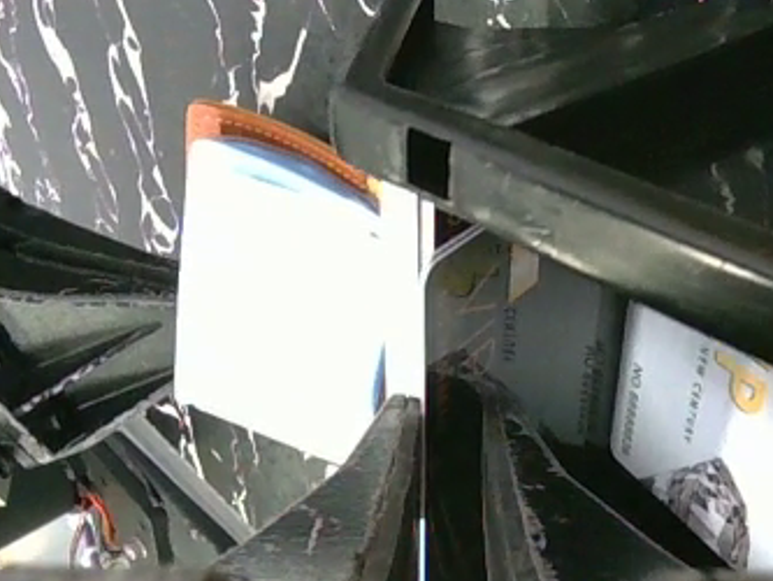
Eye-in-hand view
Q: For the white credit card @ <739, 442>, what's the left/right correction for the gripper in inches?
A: Looks like 2.0 inches right.
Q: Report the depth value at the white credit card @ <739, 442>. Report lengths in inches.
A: I'd estimate 6.3 inches.
